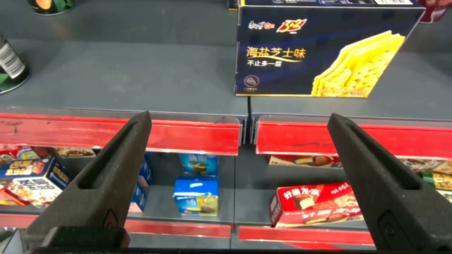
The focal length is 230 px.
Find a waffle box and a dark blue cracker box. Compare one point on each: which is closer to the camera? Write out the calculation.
Waffle box: pixel (319, 46), depth: about 22.2 cm
Dark blue cracker box: pixel (195, 195), depth: about 49.1 cm
Comparison: 22.2 < 49.1
Closer to the camera: waffle box
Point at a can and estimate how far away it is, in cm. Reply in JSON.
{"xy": [15, 73], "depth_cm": 28.0}
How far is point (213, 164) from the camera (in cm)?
60.0
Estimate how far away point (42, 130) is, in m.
0.27
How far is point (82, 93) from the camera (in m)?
0.28
